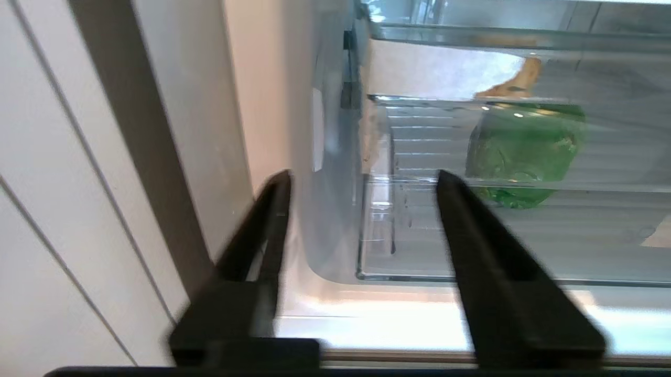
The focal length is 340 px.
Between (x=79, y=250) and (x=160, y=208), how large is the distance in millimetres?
43

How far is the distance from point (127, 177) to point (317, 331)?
0.130m

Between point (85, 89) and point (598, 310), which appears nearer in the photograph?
point (85, 89)

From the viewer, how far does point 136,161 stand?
0.166 metres

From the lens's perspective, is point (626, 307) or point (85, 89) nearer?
point (85, 89)

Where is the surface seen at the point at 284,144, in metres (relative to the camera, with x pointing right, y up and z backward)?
(-0.021, 0.018, -0.137)

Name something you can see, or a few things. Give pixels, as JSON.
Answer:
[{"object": "fridge drawer", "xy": [419, 246]}, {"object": "green bell pepper", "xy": [525, 152]}]

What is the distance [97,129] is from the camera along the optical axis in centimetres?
14.9

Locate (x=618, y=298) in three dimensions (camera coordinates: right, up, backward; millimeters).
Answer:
(173, -68, -205)

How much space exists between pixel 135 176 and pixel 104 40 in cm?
7.5

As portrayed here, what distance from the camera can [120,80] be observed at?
0.128m

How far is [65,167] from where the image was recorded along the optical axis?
15.7cm

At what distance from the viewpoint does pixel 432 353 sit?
8.33 inches

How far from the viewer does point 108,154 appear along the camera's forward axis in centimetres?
16.3

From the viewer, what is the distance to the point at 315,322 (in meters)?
0.184

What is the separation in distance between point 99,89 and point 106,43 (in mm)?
21

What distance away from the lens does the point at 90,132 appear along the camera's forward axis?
15.1cm
